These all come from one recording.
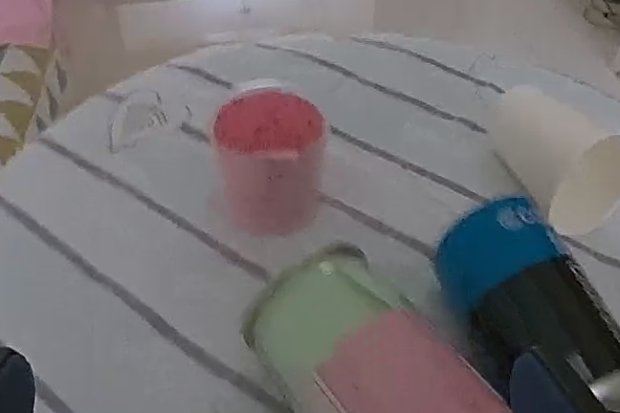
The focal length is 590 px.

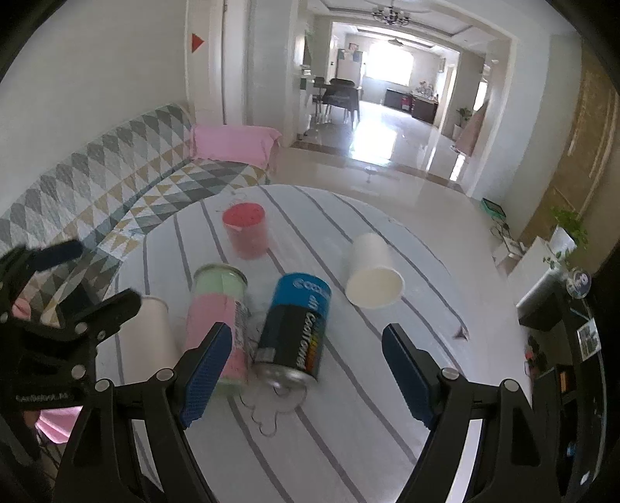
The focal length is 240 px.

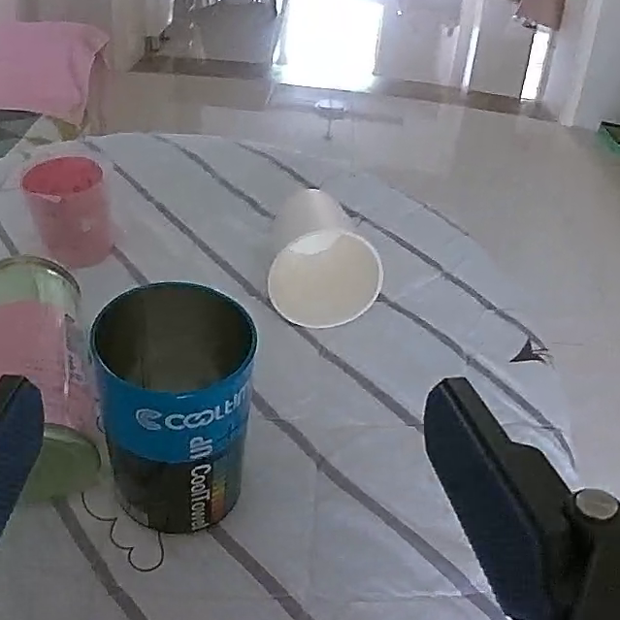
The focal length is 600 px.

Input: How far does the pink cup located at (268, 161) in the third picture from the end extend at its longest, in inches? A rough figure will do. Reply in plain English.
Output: 3 inches or so.
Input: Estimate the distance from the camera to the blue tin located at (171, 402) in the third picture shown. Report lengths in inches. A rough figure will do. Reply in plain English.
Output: Roughly 8 inches.
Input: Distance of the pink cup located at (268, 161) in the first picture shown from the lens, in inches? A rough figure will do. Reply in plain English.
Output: 11 inches.
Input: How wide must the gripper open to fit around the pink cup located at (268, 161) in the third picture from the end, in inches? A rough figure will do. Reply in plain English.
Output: Somewhere near 2 inches.
